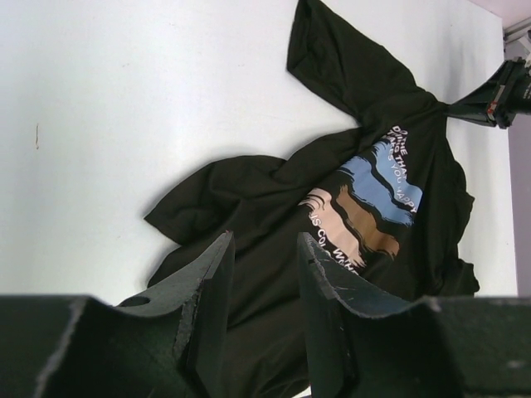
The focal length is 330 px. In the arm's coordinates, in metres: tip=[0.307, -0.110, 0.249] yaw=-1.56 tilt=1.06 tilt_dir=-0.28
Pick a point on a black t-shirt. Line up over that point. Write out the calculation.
Black t-shirt: at (377, 190)
Where the gripper would land: (170, 239)
Error right in the image ≈ 0.304 m
Error up in the image ≈ 0.071 m
Image right, in the arm's axes = (cos(yaw), sin(yaw)) = (cos(-1.56), sin(-1.56)) = (0.011, -1.000)
Image up, in the arm's axes = (-sin(yaw), cos(yaw)) = (1.000, 0.011)
Move = error right · image right + error up · image up = 0.304 · (0.011, -1.000) + 0.071 · (1.000, 0.011) = (0.074, -0.303) m
Target = tip + move = (0.307, -0.110) + (0.074, -0.303) = (0.381, -0.413) m
Distance to move = √(0.074² + (-0.303)²) = 0.312 m
Lined up before moving (within 0.02 m)? 0.312 ≥ 0.02, so no
